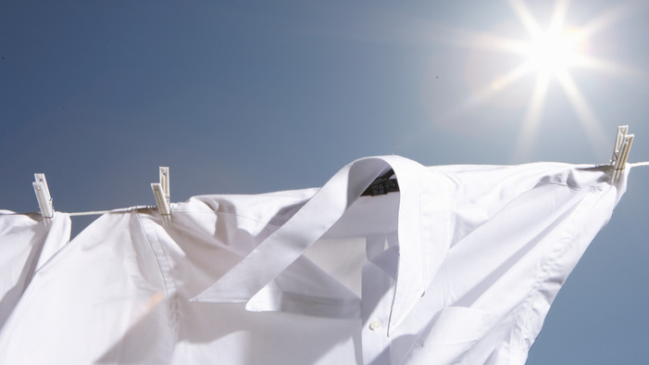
(1) From the camera, how far is the shirt collar (centimetres)? No need to be exact. Digits only.
Solution: 61
(2) Sanity check: how long is the clothespin seen at (163, 195) really (centimetres)? No need to be exact. Digits only.
Solution: 7
(3) In the actual world, the shirt collar seen at (322, 217) is how far from the clothespin seen at (163, 195) (centimetres)? No need to be exact. Digits only.
Solution: 20
(4) How far is the clothespin seen at (163, 195) from where the picture was taken (centimetres)? No need to be exact. Digits only.
Solution: 67
